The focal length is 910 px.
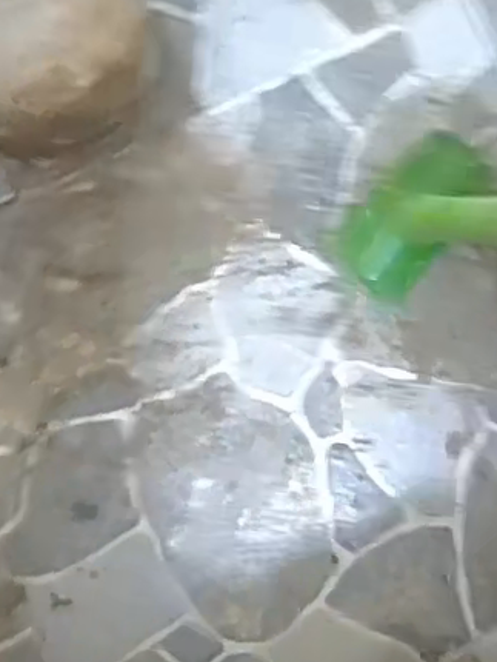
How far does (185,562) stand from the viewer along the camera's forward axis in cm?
58.6

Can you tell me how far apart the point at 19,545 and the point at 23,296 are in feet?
0.521

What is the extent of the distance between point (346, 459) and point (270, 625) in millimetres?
118

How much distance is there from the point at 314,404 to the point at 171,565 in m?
0.139

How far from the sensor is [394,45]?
24.55 inches

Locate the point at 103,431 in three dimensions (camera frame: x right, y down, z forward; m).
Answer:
(-0.093, 0.066, 0.595)

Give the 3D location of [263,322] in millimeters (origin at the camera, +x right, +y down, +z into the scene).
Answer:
(11, -5, 604)

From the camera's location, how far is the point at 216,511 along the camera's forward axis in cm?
58.9

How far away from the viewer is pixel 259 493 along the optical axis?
0.591 meters

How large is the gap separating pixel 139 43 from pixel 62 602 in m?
0.359

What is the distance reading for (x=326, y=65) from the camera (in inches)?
24.55

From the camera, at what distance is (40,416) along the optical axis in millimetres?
593

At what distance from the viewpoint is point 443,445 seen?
1.966ft

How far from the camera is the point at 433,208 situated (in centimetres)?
56.0

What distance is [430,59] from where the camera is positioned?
625 millimetres

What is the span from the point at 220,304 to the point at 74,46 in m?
0.180

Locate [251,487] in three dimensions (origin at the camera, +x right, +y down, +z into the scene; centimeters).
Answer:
(0.2, 10.2, 59.2)

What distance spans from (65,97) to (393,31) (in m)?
0.225
